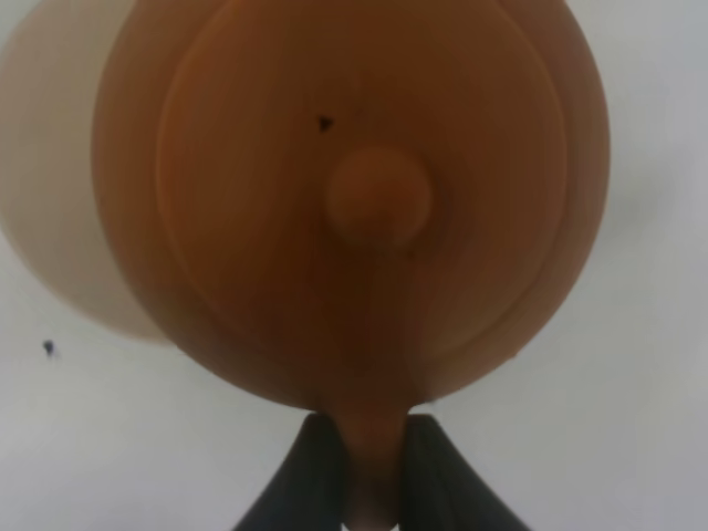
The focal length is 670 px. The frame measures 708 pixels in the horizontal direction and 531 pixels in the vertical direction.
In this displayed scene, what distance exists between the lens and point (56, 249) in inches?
7.16

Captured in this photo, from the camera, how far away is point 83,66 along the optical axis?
173 mm

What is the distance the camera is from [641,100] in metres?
0.211

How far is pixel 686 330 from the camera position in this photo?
23.2 cm

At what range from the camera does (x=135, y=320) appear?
0.191m

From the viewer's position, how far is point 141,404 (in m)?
0.199

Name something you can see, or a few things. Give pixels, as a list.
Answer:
- brown teapot (354,198)

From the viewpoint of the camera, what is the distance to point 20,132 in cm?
17.4

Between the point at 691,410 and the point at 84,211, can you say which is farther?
the point at 691,410

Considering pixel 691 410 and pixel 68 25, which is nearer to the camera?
pixel 68 25

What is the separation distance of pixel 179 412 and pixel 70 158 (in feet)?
0.259

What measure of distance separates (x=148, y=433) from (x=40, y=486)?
34 millimetres

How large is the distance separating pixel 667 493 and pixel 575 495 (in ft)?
0.120

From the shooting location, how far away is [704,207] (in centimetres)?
22.3

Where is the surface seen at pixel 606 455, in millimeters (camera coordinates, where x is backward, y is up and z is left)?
(-236, -66, -89)

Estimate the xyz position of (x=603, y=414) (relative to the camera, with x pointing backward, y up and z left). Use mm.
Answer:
(-232, -51, -86)

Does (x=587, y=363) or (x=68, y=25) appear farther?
(x=587, y=363)

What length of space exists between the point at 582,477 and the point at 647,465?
0.99 inches
